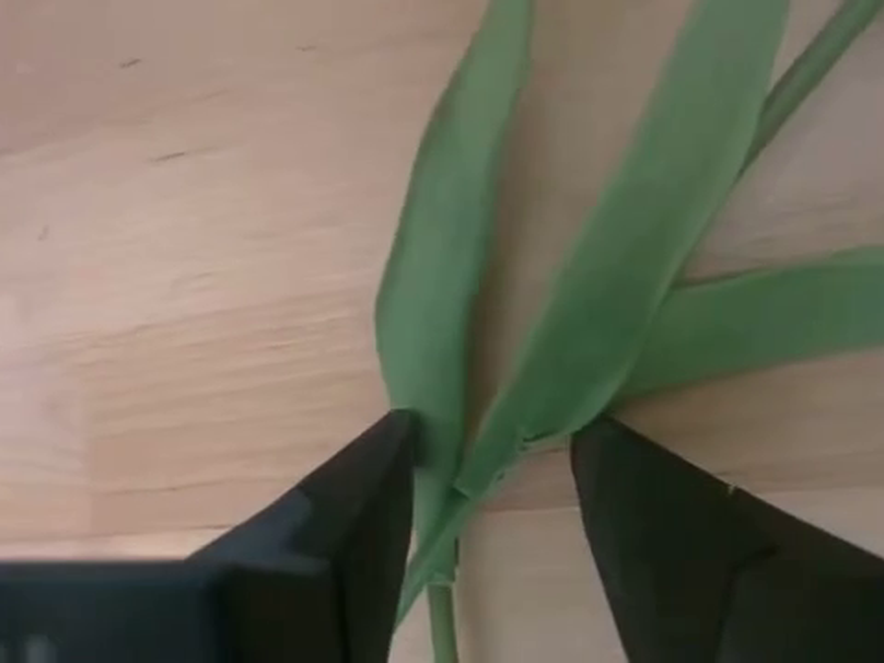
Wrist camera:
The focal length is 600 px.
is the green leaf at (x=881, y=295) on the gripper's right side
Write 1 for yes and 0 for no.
1

